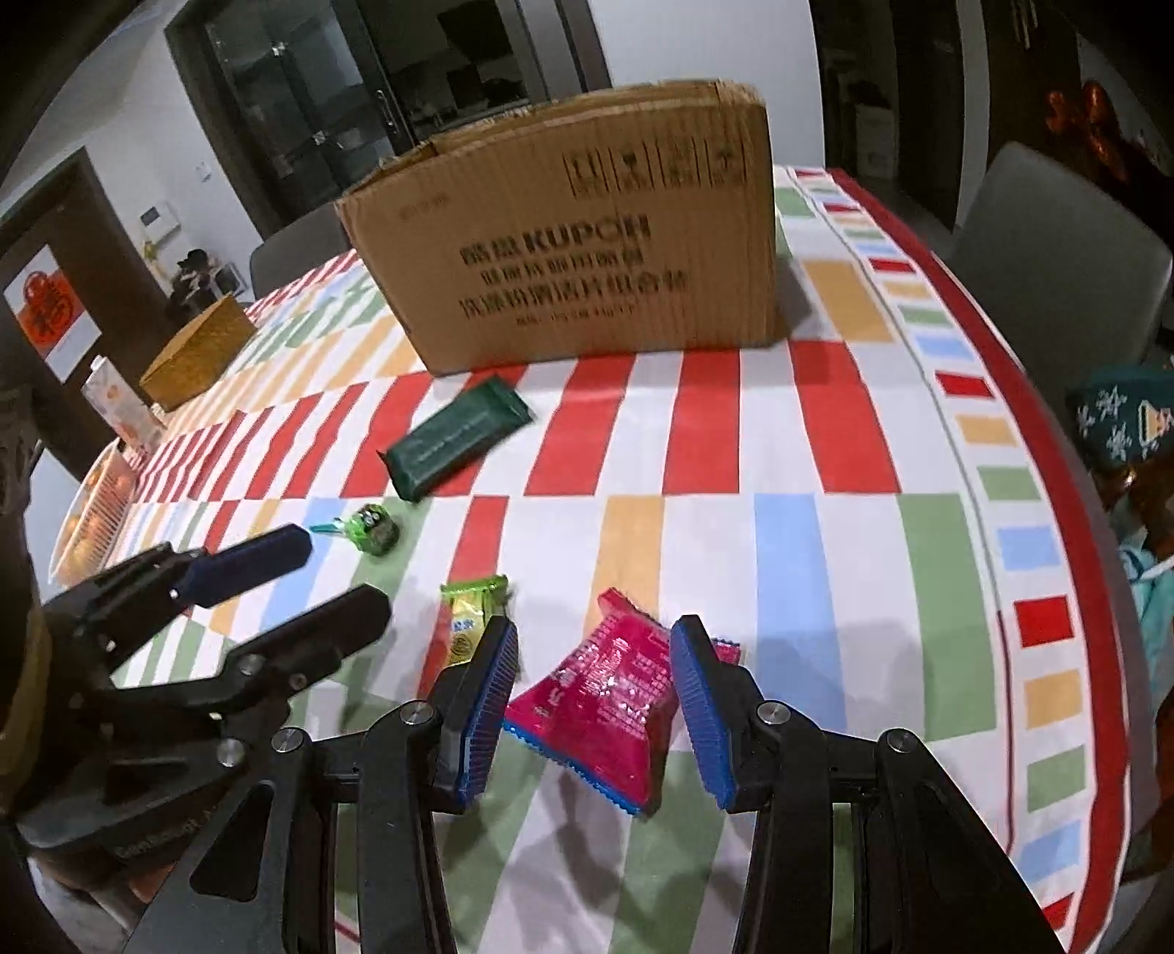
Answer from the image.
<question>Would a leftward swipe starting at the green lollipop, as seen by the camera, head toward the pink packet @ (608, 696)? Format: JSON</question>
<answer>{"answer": "no"}</answer>
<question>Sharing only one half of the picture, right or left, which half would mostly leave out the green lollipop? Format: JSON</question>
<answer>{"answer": "right"}</answer>
